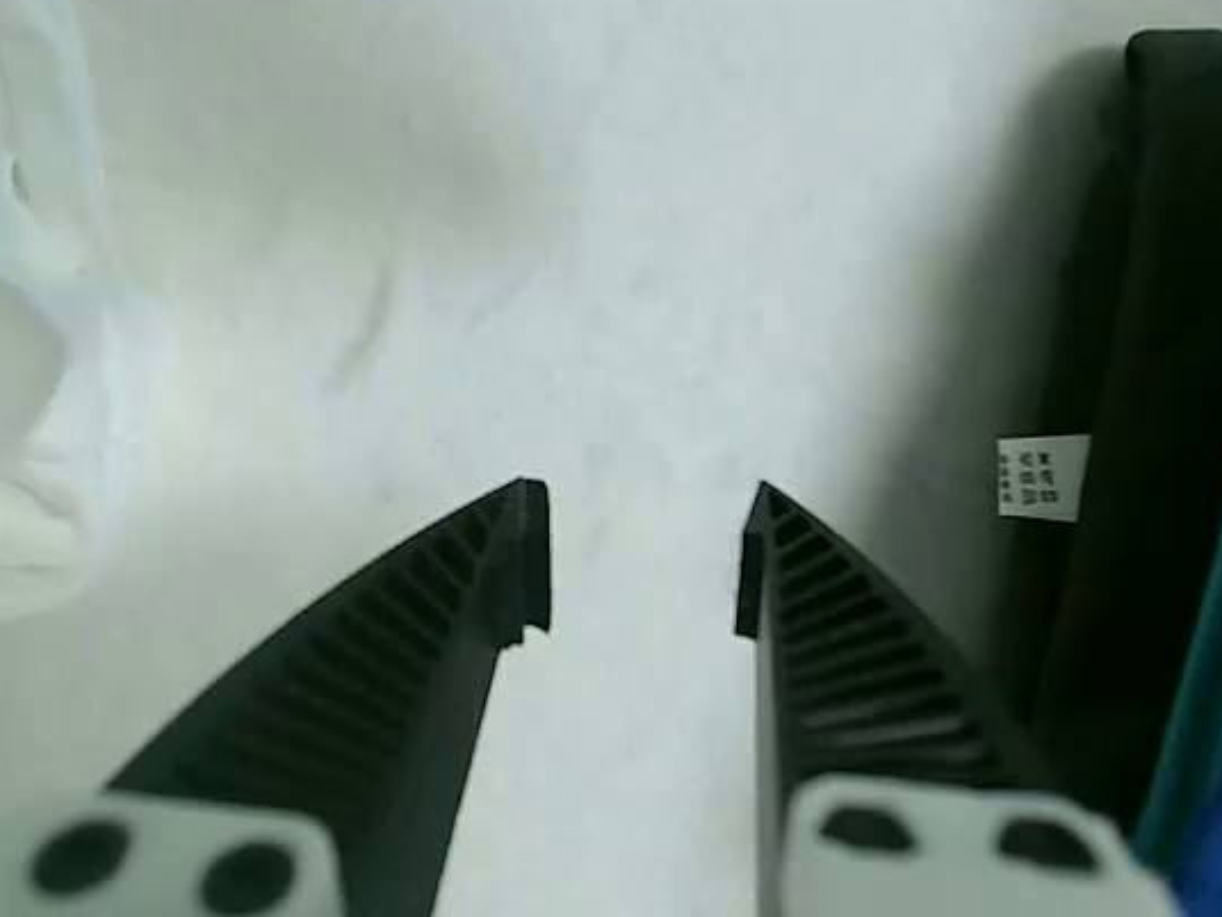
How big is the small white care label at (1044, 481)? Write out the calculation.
Physical size ≈ 1.4 cm
Edge pixels: (1044, 436), (1044, 518)
Size in pixels = 518 − 436 = 82 px
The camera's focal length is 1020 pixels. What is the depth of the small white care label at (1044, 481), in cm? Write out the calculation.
Distance = focal length × physical size ÷ size in pixels = 1020 × 1.4 ÷ 82 = 17.4 cm
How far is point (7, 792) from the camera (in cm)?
18.0
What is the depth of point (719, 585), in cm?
18.5
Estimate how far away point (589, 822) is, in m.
0.190
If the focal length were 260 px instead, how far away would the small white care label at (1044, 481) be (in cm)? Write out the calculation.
Distance = focal length × physical size ÷ size in pixels = 260 × 1.4 ÷ 82 = 4.4 cm
